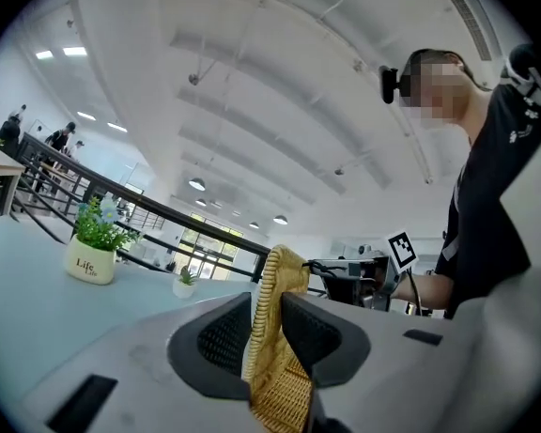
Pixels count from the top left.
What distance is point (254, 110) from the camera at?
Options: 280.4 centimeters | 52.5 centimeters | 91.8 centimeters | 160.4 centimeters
280.4 centimeters
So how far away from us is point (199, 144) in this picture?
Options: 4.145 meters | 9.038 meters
4.145 meters
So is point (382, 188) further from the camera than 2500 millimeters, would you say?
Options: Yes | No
Yes
